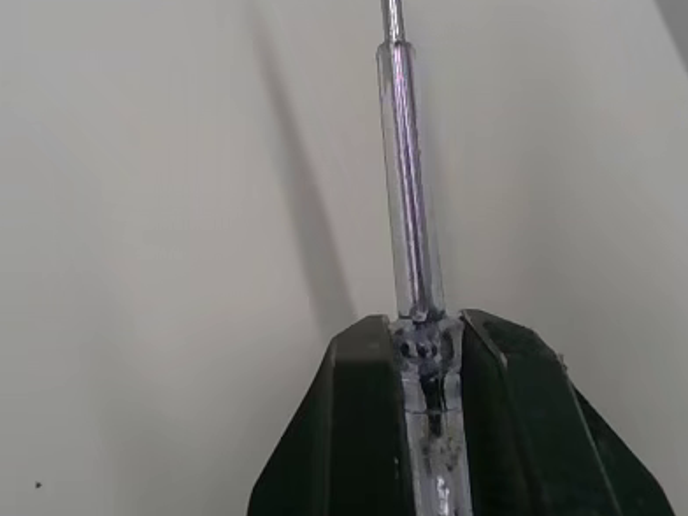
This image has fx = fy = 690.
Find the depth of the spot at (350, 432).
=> About 2.7 inches
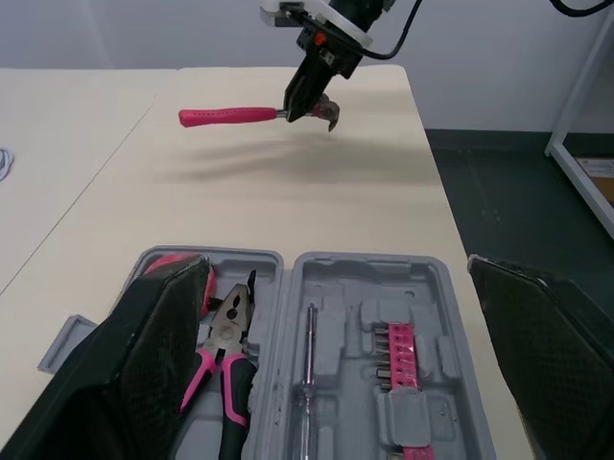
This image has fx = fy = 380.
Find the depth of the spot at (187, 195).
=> About 15.6 inches
